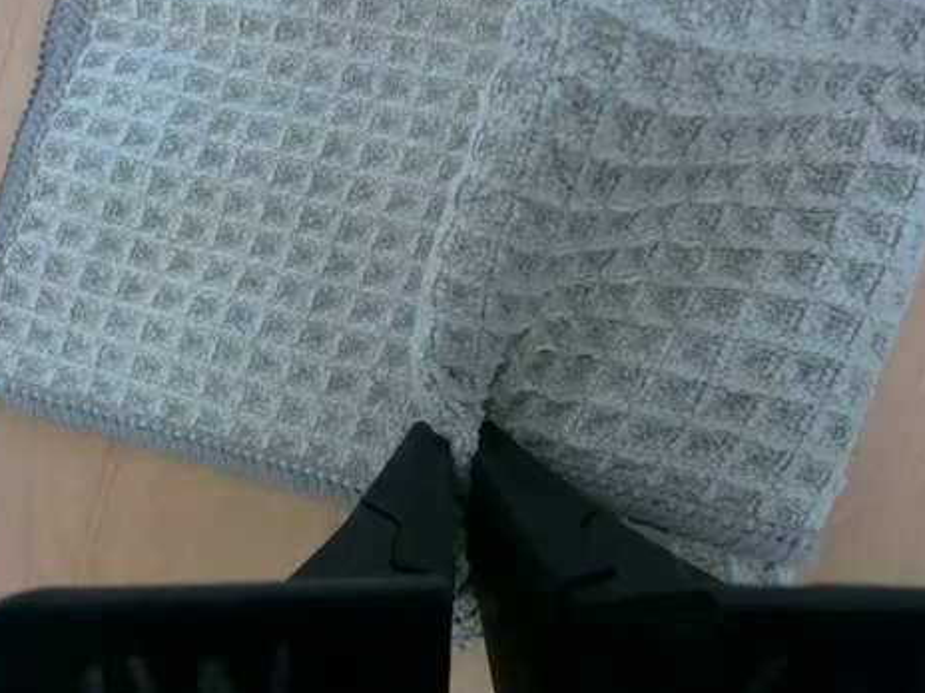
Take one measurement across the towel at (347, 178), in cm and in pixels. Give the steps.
Real size: about 16.7 cm
Endpoints: (26, 113), (910, 293)
Size in the image = sqrt((910 - 26)^2 + (293 - 113)^2) = 902 px
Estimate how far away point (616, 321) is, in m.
0.110
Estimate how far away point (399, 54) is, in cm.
12.0
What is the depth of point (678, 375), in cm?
10.7
